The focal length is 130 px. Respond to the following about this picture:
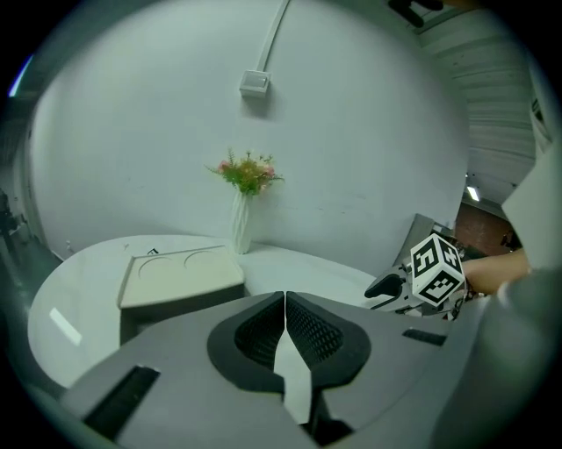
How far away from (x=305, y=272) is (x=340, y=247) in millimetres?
287

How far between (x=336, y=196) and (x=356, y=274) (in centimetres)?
32.3

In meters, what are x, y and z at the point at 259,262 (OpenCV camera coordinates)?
(-0.078, 0.121, 0.429)

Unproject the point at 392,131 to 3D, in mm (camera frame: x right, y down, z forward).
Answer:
(504, -443, 429)

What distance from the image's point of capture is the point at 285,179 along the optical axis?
46.9cm

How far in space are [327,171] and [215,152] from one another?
41.3 cm

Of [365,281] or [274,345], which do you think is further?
[365,281]

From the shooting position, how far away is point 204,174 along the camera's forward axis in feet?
1.37

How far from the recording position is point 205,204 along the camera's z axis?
45.9cm

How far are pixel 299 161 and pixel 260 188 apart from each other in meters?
0.20

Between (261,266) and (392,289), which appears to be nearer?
(392,289)

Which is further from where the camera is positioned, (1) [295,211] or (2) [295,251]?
(2) [295,251]

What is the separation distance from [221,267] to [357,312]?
274 millimetres

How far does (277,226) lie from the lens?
0.53m

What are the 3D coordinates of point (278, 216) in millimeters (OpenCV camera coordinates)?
(-17, -40, 518)

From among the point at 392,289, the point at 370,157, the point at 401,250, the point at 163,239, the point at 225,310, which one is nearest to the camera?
the point at 225,310

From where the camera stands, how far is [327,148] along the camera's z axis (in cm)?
44.2

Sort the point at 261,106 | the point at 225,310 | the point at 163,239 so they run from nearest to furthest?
1. the point at 225,310
2. the point at 261,106
3. the point at 163,239

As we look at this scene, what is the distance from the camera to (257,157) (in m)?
0.42

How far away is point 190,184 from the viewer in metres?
0.42

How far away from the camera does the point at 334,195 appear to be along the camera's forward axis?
20.32 inches

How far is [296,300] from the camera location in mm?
92

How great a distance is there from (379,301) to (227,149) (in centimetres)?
71.1
